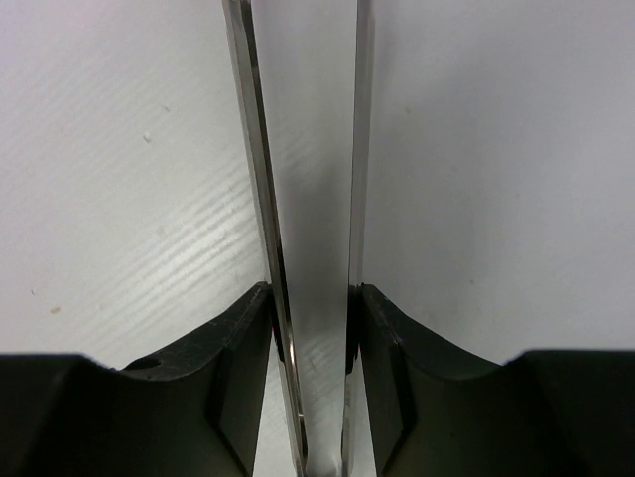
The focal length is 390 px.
**Question:** What's the camera's distance to the surface at (76, 145) (mm)? No need to be exact. Just the number.
**Answer:** 142

**Question:** how far away is the surface at (265, 59) from the camera in this shot
I need it in mm. No need to be exact. Just the number.
**Answer:** 135

**Question:** What's the distance to the surface at (340, 192) from the camera position (mm)? No need to be exact. Just the number.
**Answer:** 144

**Question:** need distance the surface at (561, 172) to the surface at (452, 142)
I need it in mm. No need to be exact. Just the number.
**Answer:** 41

**Question:** What distance separates the surface at (340, 192) from the surface at (594, 109) (mm)? No need to be exact. Just the number.
**Answer:** 94

